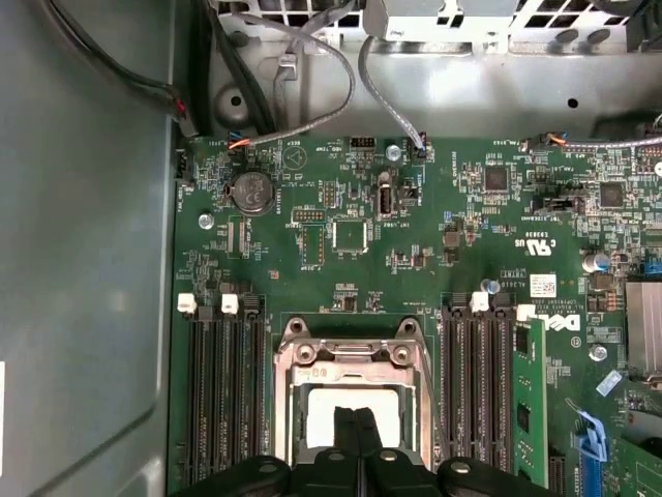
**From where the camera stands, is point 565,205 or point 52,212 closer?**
point 52,212

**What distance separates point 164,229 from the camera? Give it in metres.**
0.201

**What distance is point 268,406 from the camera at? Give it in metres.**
0.200

